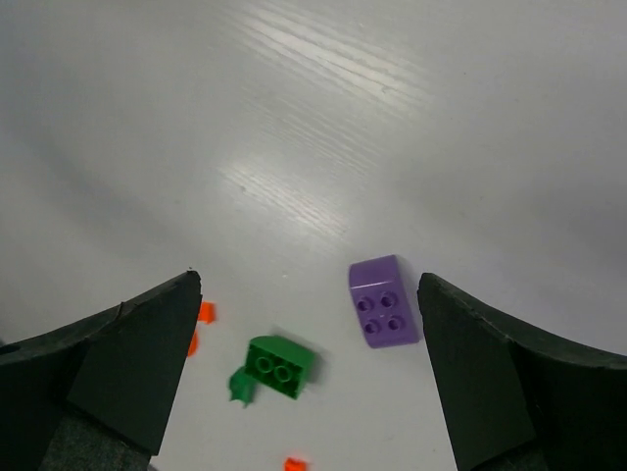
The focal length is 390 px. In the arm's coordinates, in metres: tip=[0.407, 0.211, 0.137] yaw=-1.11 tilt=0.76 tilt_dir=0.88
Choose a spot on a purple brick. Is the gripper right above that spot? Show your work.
Purple brick: pixel (382, 301)
Where the gripper would land: (380, 228)
Gap right in the picture ≈ 0.007 m
Gap up in the picture ≈ -0.045 m
Picture right, in the arm's axes = (cos(yaw), sin(yaw)) = (cos(-1.11), sin(-1.11)) = (0.445, -0.896)
Picture up, in the arm's axes = (-sin(yaw), cos(yaw)) = (0.896, 0.445)
Move = gap right × picture right + gap up × picture up = 0.007 × (0.445, -0.896) + (-0.045) × (0.896, 0.445) = (-0.037, -0.026) m
Goal = tip + move = (0.407, 0.211) + (-0.037, -0.026) = (0.370, 0.185) m
Distance to move = √((-0.037)² + (-0.026)²) = 0.045 m
Lined up (within 0.02 m)? 0.045 ≥ 0.02, so no
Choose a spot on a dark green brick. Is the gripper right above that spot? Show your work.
Dark green brick: pixel (281, 366)
Where the gripper would land: (380, 228)
Gap right in the picture ≈ -0.067 m
Gap up in the picture ≈ -0.105 m
Picture right, in the arm's axes = (cos(yaw), sin(yaw)) = (cos(-1.11), sin(-1.11)) = (0.445, -0.896)
Picture up, in the arm's axes = (-sin(yaw), cos(yaw)) = (0.896, 0.445)
Move = gap right × picture right + gap up × picture up = -0.067 × (0.445, -0.896) + (-0.105) × (0.896, 0.445) = (-0.124, 0.013) m
Goal = tip + move = (0.407, 0.211) + (-0.124, 0.013) = (0.283, 0.224) m
Distance to move = √((-0.124)² + 0.013²) = 0.125 m
Lined up (within 0.02 m)? 0.125 ≥ 0.02, so no
